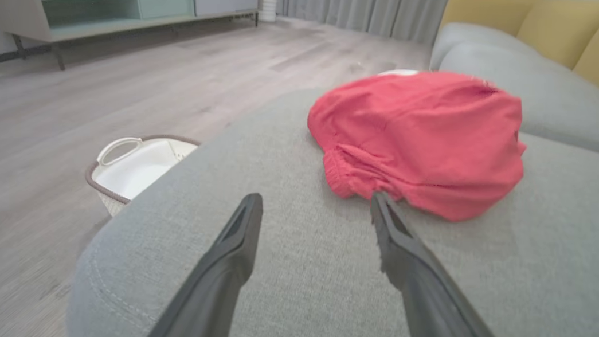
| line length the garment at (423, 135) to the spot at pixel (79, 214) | 0.824 meters |
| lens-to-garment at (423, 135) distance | 0.232 meters |
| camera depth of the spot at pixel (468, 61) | 1.039 meters |
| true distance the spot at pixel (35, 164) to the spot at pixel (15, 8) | 1.002 meters |
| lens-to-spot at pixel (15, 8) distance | 1.293 meters |
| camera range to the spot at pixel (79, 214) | 0.711 meters |
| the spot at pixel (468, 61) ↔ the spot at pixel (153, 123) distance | 1.237 meters |
